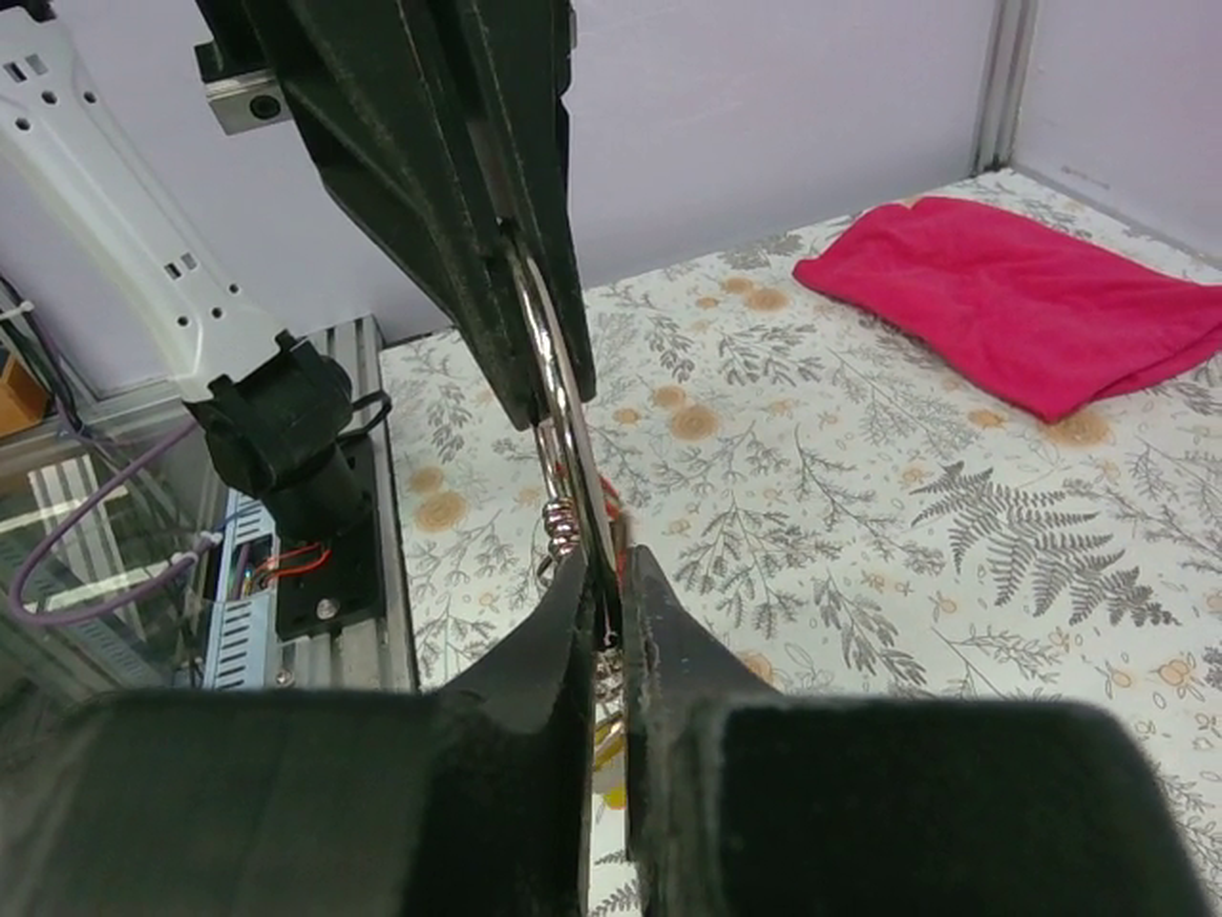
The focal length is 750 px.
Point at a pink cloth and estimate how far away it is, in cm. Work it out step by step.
Pixel: (1051, 319)
Edge pixels: (831, 247), (1182, 371)
Size in pixels = √((1182 - 831)² + (371 - 247)²) = 372 px
Real size ≈ 29.5 cm
Depth = focal length · real size / size in pixels = 750 · 29.5 / 372 = 59.5 cm
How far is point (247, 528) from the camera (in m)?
0.569
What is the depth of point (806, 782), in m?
0.031
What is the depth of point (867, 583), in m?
0.444
